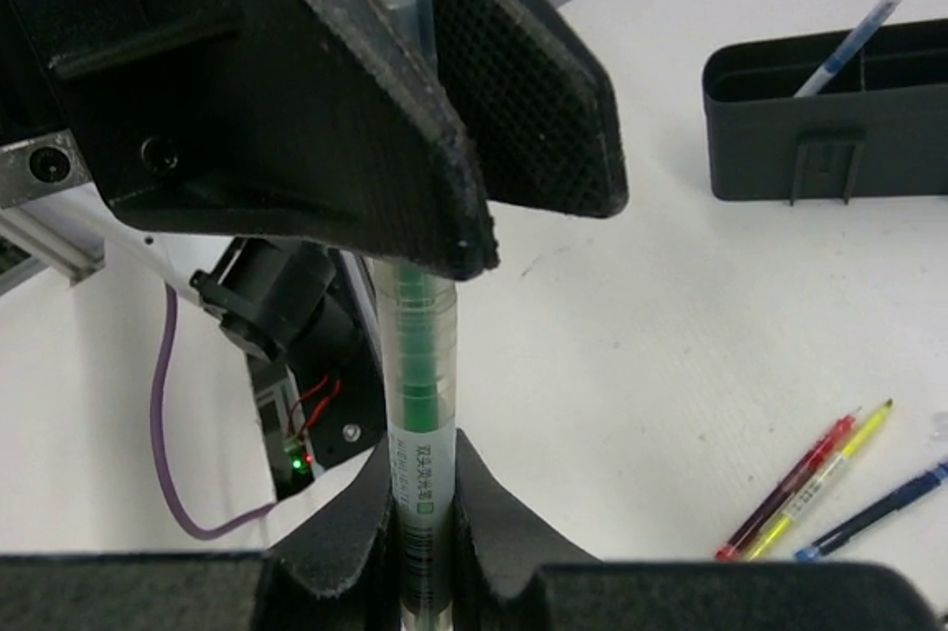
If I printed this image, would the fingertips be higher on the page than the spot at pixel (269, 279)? no
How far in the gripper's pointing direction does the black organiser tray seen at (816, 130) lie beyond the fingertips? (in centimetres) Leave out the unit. 27.0
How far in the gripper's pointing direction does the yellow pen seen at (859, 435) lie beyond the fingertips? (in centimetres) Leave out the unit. 11.7
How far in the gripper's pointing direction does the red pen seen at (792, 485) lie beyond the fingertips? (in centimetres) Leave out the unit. 9.5
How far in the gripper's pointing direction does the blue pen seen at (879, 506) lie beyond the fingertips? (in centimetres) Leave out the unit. 7.6
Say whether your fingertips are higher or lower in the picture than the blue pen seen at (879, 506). higher
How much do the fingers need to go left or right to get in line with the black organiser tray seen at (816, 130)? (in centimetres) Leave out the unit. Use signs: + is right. 23.5
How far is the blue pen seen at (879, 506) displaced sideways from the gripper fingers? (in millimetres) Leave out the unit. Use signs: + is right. 245
